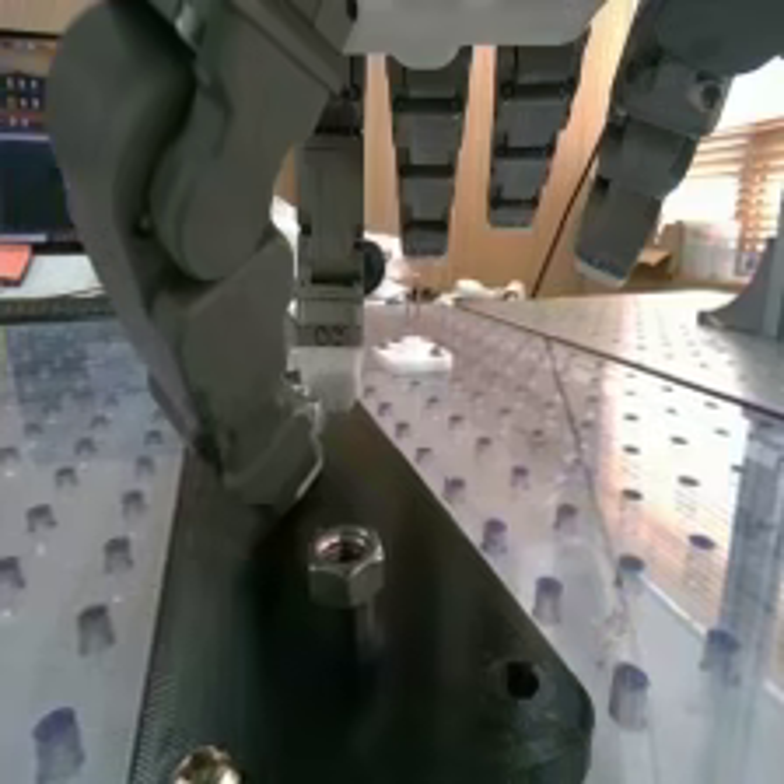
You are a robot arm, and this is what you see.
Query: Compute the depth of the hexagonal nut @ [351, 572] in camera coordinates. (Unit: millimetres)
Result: 80
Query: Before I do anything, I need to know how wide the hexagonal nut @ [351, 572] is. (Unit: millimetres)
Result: 13
